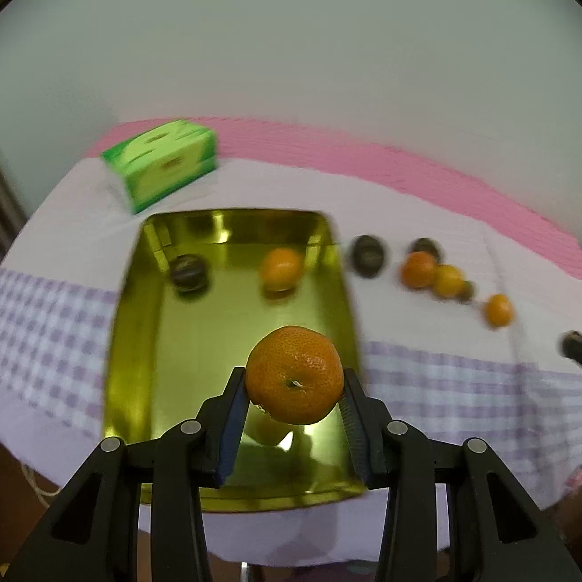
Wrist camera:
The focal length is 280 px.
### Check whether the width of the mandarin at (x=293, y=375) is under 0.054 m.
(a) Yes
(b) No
a

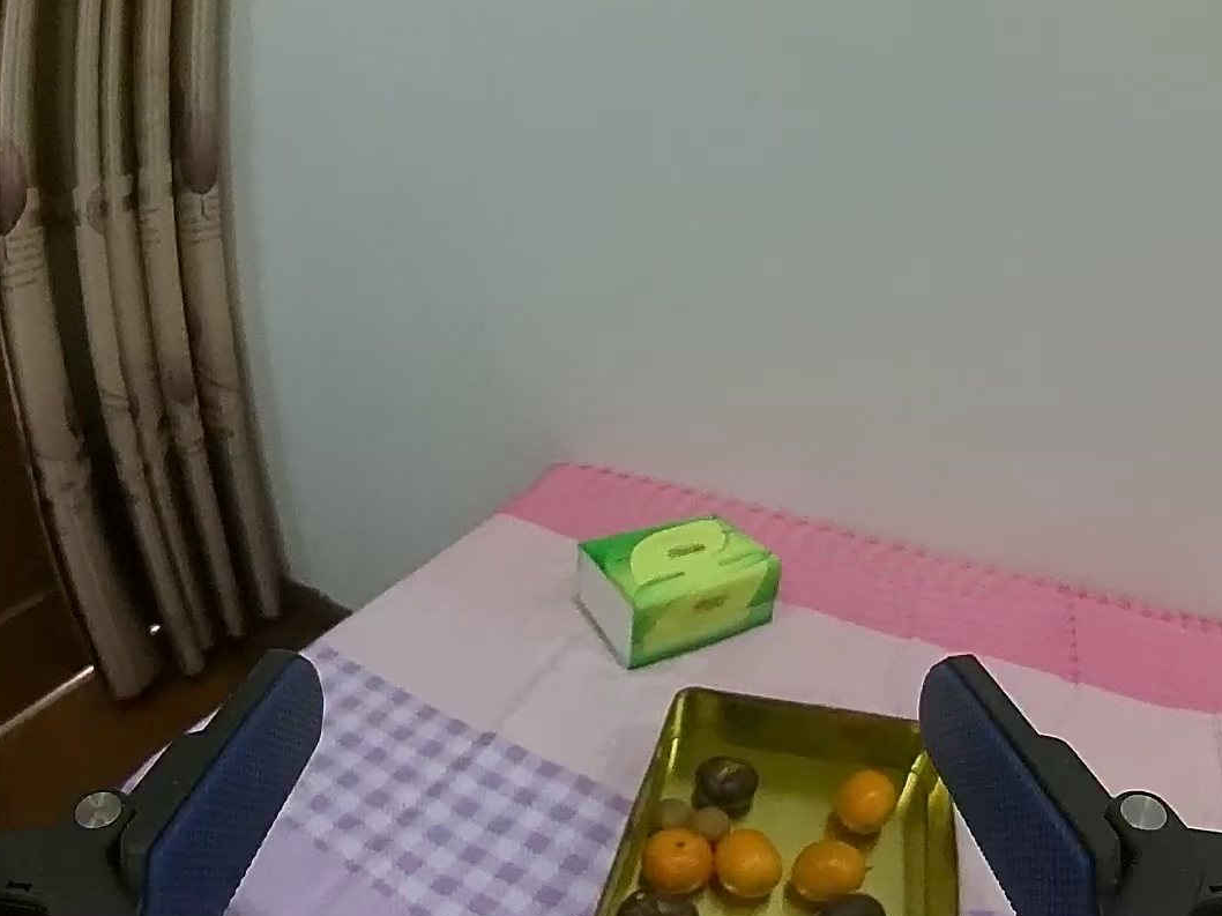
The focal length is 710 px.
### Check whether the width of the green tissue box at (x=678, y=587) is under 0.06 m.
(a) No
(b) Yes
a

